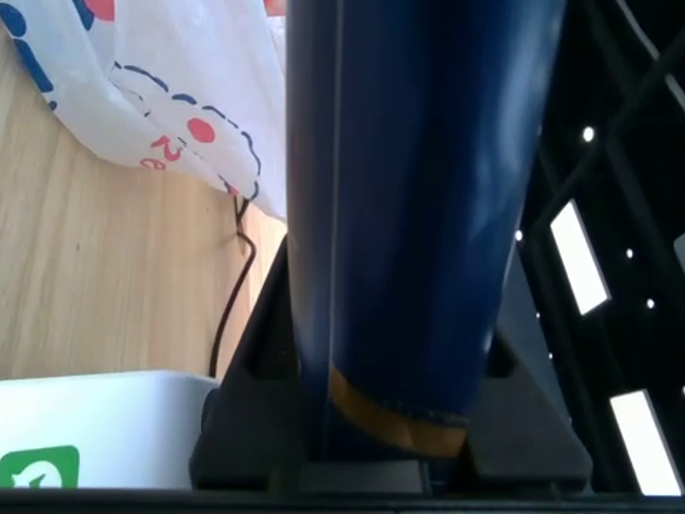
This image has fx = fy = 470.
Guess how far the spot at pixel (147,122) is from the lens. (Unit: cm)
17.8 cm.
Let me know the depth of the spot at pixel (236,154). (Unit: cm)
18.6 cm.
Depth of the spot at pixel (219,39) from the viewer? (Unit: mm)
159 mm.
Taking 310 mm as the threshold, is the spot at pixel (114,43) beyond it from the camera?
No.
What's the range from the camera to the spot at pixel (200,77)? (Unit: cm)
16.3 cm.
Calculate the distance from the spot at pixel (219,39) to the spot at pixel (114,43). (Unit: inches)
1.3 in.
